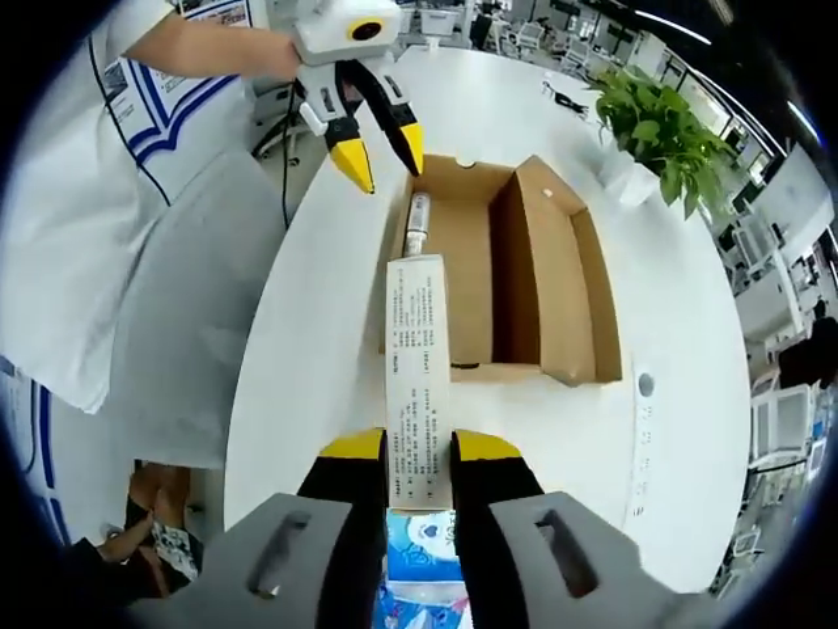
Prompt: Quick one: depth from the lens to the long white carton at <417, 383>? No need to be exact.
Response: 11 centimetres

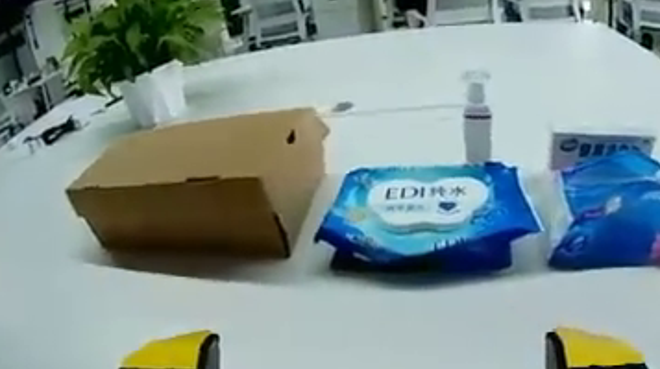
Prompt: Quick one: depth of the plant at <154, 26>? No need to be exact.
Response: 69 centimetres

